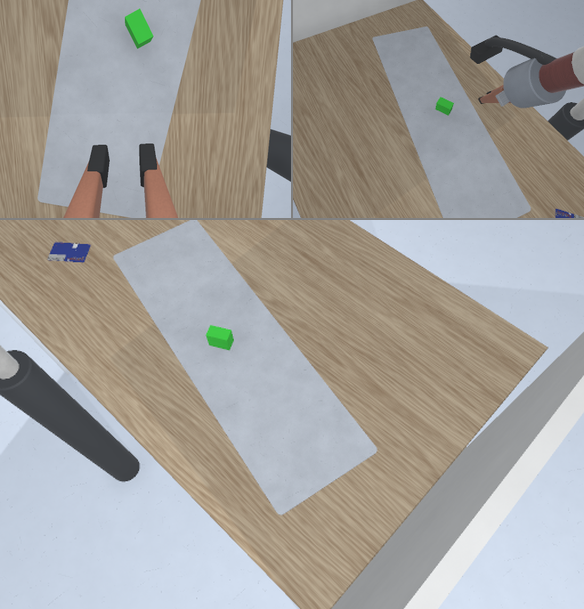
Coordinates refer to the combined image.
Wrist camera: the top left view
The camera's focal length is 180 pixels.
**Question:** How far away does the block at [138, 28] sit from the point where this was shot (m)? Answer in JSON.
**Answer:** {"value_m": 0.260}

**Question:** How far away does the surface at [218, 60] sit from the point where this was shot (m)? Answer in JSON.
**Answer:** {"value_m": 0.318}

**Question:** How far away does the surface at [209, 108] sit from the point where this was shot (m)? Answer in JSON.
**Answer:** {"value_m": 0.329}

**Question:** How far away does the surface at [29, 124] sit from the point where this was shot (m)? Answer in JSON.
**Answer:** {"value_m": 0.298}

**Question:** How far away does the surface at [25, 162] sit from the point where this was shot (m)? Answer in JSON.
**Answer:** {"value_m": 0.307}

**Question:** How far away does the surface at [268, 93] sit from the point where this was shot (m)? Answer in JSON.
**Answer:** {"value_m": 0.336}

